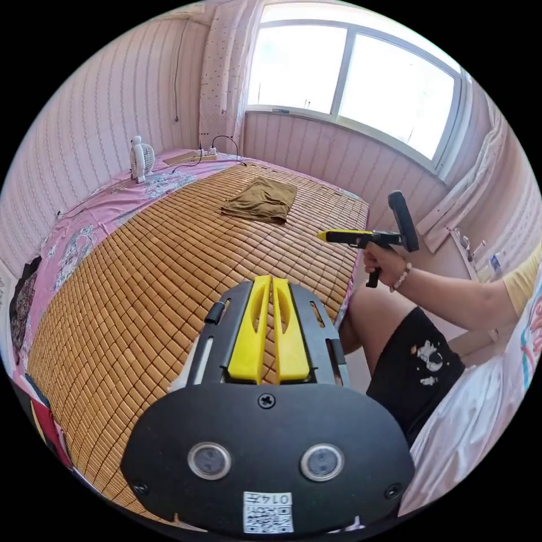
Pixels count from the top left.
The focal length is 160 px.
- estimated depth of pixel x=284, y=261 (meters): 0.438
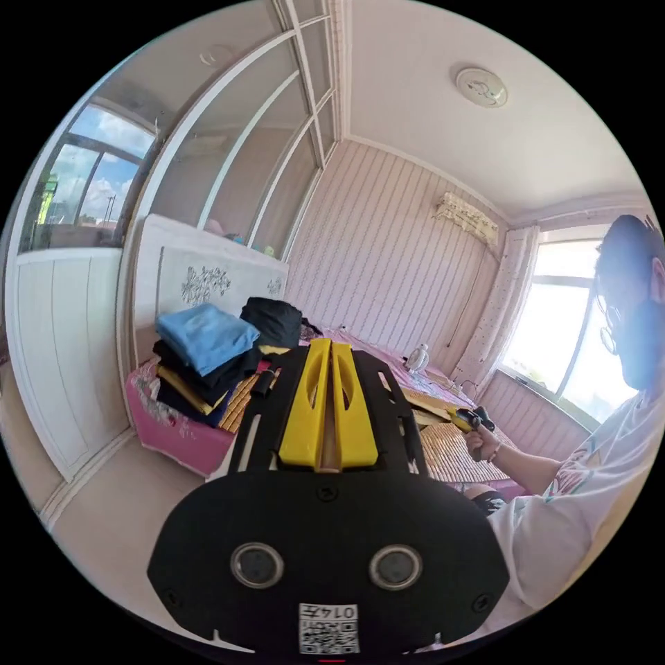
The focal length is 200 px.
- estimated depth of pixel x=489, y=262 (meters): 2.141
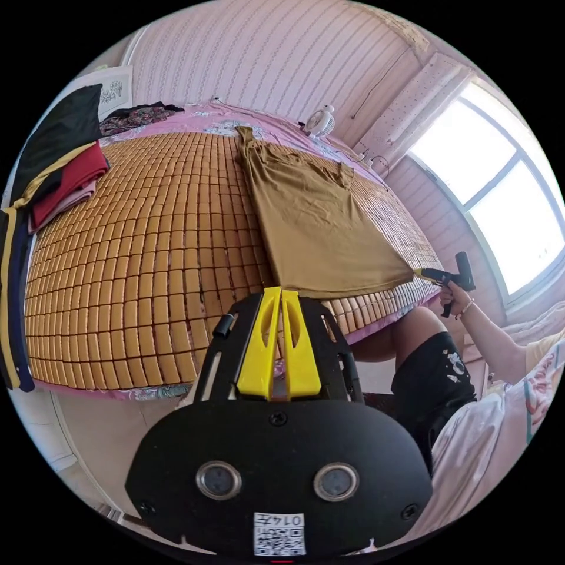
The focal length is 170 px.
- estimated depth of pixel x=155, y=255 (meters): 0.219
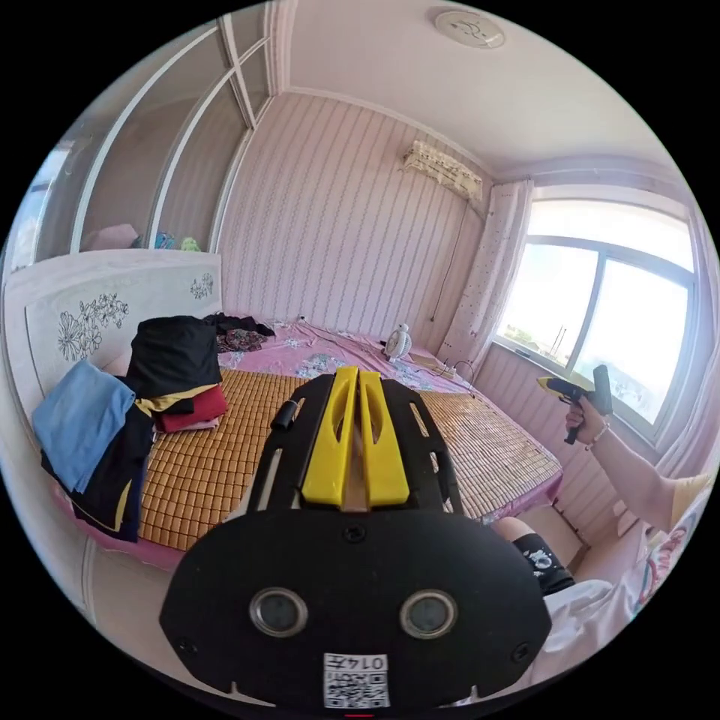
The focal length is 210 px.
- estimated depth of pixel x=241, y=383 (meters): 0.824
